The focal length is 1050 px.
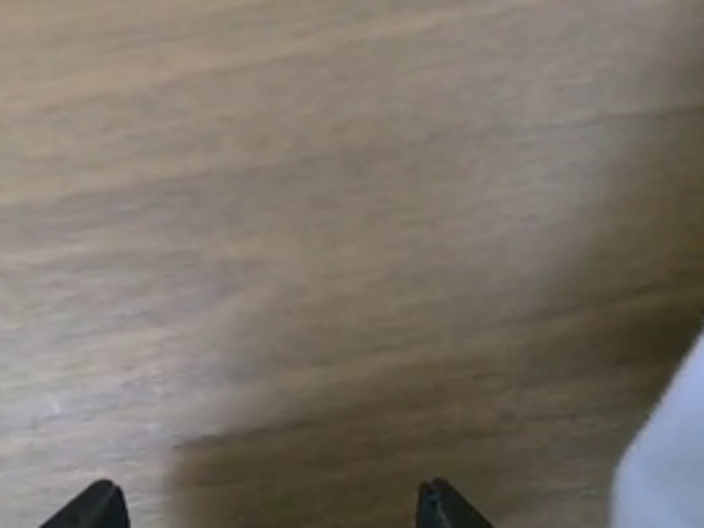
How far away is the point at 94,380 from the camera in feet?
0.54

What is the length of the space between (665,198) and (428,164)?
36mm

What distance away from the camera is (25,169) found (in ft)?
0.55

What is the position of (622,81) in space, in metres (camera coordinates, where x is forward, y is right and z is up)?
(0.163, 0.041, 0.027)

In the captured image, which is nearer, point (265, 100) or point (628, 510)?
point (628, 510)

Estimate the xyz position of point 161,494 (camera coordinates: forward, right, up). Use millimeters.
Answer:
(165, -31, -37)

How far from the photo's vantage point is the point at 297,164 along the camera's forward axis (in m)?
0.17

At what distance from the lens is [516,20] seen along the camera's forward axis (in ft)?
0.54

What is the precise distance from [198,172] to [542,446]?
0.07 metres

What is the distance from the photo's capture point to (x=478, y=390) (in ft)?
0.53

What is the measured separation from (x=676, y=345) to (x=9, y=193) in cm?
10.7

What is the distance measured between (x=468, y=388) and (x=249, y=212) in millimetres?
44

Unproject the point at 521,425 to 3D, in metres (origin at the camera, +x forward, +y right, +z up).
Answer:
(0.162, 0.026, -0.025)

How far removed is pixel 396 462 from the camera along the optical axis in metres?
0.16

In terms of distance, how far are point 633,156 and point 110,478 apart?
0.314 feet

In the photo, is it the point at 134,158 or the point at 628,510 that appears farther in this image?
the point at 134,158

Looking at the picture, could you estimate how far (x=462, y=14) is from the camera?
0.538 feet

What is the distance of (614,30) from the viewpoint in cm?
16.3

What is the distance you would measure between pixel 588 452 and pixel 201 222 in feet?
0.23

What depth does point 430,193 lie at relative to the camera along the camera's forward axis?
0.537ft
